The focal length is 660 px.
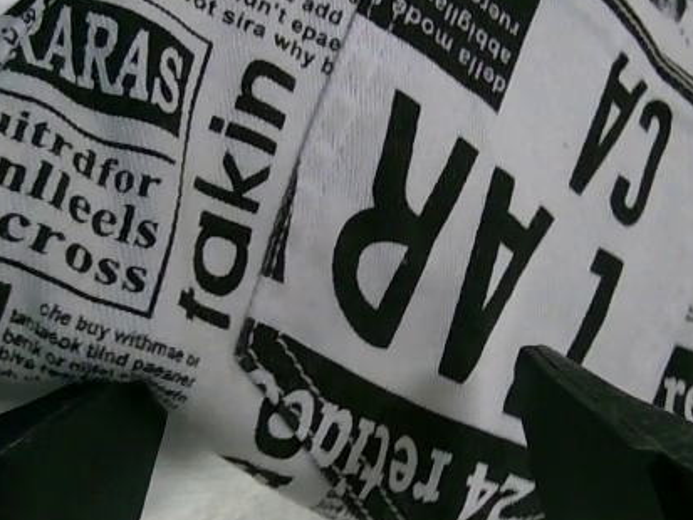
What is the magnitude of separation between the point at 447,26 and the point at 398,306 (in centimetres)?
6.3

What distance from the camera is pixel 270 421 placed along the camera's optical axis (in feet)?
0.440

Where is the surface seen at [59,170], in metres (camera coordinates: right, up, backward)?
(-0.048, 0.015, -0.110)

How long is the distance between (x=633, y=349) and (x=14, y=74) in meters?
0.173

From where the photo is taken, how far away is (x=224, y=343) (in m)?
0.127

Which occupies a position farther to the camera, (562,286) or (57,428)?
(562,286)

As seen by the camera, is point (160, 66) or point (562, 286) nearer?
point (160, 66)

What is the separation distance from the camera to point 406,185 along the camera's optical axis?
5.68 inches

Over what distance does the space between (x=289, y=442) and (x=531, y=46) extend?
109mm

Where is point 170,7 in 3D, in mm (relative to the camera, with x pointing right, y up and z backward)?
(-30, 43, -115)

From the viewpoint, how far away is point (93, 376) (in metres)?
0.118

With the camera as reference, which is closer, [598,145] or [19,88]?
[19,88]

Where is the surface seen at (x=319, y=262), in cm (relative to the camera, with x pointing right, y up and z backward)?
(-0.5, -0.1, -13.5)

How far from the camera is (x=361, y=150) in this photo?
13.7 centimetres

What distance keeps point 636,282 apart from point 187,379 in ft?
0.443

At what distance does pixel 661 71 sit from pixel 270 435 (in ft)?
0.485

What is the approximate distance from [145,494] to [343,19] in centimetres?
10.5

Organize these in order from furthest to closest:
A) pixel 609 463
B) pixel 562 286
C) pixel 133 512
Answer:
pixel 562 286 > pixel 133 512 > pixel 609 463

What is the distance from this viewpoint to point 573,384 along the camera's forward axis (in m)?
0.113

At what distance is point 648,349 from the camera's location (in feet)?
0.643

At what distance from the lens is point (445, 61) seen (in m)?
0.146

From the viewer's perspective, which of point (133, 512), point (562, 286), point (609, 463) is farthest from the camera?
point (562, 286)

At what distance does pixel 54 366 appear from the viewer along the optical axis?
0.376ft
